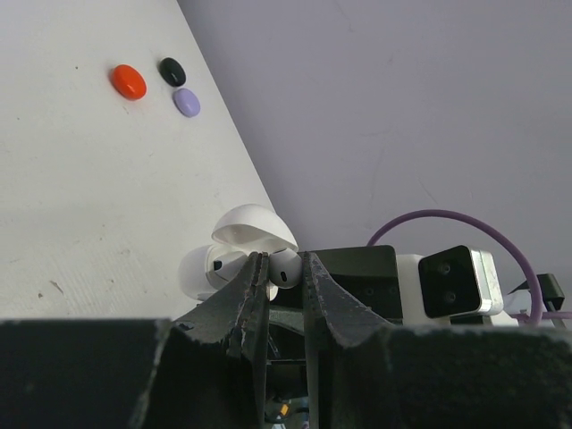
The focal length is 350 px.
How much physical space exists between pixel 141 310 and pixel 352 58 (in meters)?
0.58

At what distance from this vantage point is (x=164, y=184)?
492 millimetres

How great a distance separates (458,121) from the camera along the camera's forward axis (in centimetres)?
64.2

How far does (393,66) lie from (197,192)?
433mm

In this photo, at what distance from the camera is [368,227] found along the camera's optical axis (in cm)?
75.1

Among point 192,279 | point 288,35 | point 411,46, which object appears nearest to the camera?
point 192,279

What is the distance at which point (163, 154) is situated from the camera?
513 mm

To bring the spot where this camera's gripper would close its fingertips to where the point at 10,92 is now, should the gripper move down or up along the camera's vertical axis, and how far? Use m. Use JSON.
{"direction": "up", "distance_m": 0.144}

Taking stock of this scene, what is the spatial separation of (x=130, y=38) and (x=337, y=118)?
15.59 inches

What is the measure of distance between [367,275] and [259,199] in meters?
0.53

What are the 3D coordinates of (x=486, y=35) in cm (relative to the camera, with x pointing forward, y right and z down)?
(59.3, 34.3, -31.3)

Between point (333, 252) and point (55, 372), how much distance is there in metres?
0.19

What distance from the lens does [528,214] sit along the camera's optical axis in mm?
642

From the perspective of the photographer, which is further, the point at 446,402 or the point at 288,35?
the point at 288,35

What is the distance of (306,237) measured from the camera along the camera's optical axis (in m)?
0.80

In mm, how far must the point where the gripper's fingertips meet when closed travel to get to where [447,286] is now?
123

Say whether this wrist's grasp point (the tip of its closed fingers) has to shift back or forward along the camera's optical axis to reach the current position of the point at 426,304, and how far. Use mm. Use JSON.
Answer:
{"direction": "forward", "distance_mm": 76}

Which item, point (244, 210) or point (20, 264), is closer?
point (244, 210)

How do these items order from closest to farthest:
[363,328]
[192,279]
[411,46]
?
[363,328], [192,279], [411,46]

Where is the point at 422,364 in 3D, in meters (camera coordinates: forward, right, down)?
(0.031, 0.012, 0.013)

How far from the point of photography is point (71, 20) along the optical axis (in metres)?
0.45

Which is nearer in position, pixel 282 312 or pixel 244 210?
pixel 244 210

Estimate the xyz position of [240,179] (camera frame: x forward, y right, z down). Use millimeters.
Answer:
(682, -88, -75)

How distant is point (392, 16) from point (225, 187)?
1.433ft

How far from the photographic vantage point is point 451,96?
63.5cm

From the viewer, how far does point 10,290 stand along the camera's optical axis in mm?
288

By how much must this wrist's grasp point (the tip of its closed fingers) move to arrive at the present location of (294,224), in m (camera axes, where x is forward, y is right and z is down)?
(0.655, 0.018, -0.003)
